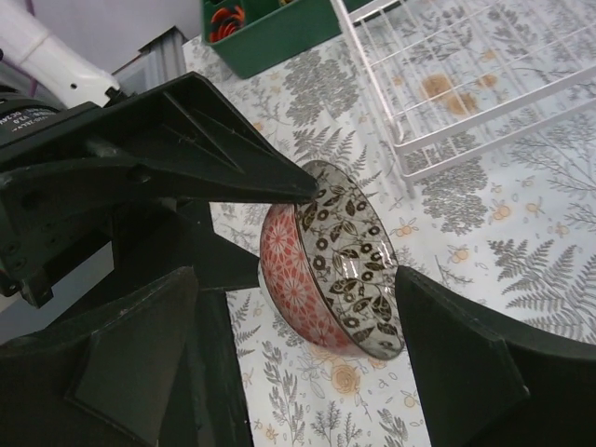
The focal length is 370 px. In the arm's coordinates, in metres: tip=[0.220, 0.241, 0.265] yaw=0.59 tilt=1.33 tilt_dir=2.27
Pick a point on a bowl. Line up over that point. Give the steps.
Bowl: at (328, 255)
Going straight down, the gripper lands at: (306, 282)
Error right in the image ~ -0.011 m (measured parallel to the ground, though from here the point appears right of the landing spot)
Error up in the image ~ 0.037 m
Image right, in the arm's axes = (cos(yaw), sin(yaw)) = (cos(0.59), sin(0.59)) = (0.831, 0.556)
Image up, in the arm's axes = (-sin(yaw), cos(yaw)) = (-0.556, 0.831)
Move = error right * image right + error up * image up = -0.011 * (0.831, 0.556) + 0.037 * (-0.556, 0.831) = (-0.030, 0.025) m
Goal = tip + move = (0.220, 0.241) + (-0.030, 0.025) = (0.190, 0.266) m
Distance to move = sqrt((-0.030)**2 + 0.025**2) = 0.039 m
Already lined up (within 0.02 m)? 0.039 >= 0.02, so no
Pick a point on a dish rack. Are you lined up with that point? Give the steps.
Dish rack: at (468, 76)
Going straight down, the gripper lands at: (306, 282)
Error right in the image ~ 0.120 m
Error up in the image ~ 0.300 m
Image right, in the arm's axes = (cos(yaw), sin(yaw)) = (cos(0.59), sin(0.59)) = (0.831, 0.556)
Image up, in the arm's axes = (-sin(yaw), cos(yaw)) = (-0.556, 0.831)
Move = error right * image right + error up * image up = 0.120 * (0.831, 0.556) + 0.300 * (-0.556, 0.831) = (-0.067, 0.316) m
Goal = tip + move = (0.220, 0.241) + (-0.067, 0.316) = (0.153, 0.557) m
Distance to move = sqrt((-0.067)**2 + 0.316**2) = 0.323 m
Lined up (within 0.02 m)? 0.323 >= 0.02, so no
